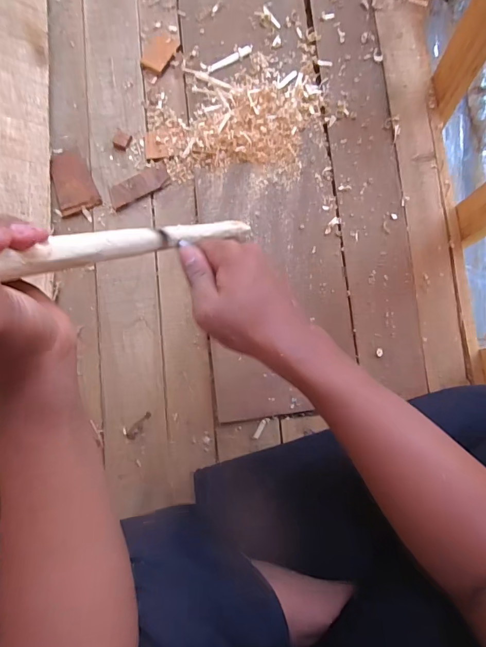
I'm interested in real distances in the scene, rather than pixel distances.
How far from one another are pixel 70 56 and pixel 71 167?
0.185 metres

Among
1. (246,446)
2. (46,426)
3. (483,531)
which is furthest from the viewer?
(246,446)

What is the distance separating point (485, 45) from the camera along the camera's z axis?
480mm

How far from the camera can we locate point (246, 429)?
52.6 centimetres

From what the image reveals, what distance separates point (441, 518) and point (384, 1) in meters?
0.708

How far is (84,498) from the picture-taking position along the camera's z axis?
250mm

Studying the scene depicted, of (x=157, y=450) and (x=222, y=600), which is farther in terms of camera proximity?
(x=157, y=450)

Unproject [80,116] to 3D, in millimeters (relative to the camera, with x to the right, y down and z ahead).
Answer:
(-245, -313, 592)

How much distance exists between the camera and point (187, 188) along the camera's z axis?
1.875 feet

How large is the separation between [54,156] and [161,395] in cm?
37.8

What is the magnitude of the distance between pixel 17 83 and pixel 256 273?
506 millimetres

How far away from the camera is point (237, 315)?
31.0 centimetres

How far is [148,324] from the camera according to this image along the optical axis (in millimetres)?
546

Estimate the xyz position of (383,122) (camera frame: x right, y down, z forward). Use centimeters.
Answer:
(20.1, -28.9, 56.4)

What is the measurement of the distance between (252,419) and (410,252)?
31.8 centimetres

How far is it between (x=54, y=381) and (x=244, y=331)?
140 millimetres

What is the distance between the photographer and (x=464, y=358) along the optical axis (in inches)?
21.00

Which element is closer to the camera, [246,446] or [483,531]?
[483,531]

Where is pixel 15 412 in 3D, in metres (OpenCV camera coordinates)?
(-0.126, 0.049, 0.218)

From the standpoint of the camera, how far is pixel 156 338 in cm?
54.3

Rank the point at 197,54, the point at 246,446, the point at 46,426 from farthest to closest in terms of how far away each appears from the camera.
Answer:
1. the point at 197,54
2. the point at 246,446
3. the point at 46,426

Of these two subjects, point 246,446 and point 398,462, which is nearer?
point 398,462

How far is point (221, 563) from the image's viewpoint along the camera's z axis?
38.2 cm
